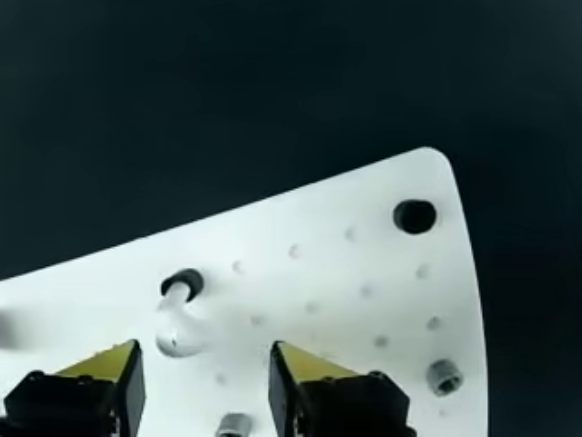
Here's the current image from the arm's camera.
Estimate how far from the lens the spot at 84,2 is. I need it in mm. Around 131 mm.
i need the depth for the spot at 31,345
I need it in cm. Approximately 13.7 cm.
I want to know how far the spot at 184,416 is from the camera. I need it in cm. 13.5 cm.
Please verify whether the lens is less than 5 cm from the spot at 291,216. No
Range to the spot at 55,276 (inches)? Around 5.2 in.
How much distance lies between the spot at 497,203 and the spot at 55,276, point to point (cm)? Straight line: 17.6 cm.
